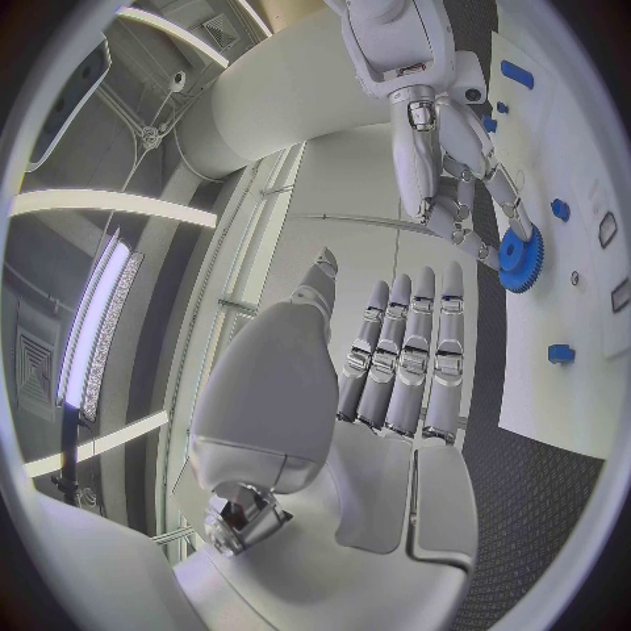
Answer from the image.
pixel 188,147 distance from lens = 4.4 feet
camera range to pixel 203,251 = 5.3 feet
depth at pixel 166,404 = 4.4 feet
